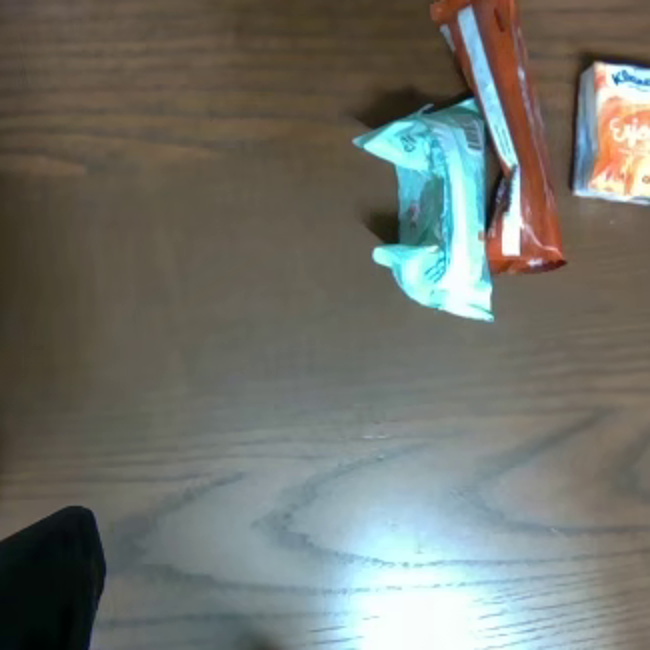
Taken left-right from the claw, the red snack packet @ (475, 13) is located 3.7 centimetres right.
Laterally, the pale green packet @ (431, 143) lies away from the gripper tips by 1.2 centimetres right.
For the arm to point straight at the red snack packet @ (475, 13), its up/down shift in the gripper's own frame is 6.6 centimetres up.
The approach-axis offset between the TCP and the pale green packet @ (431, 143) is 26.9 centimetres.
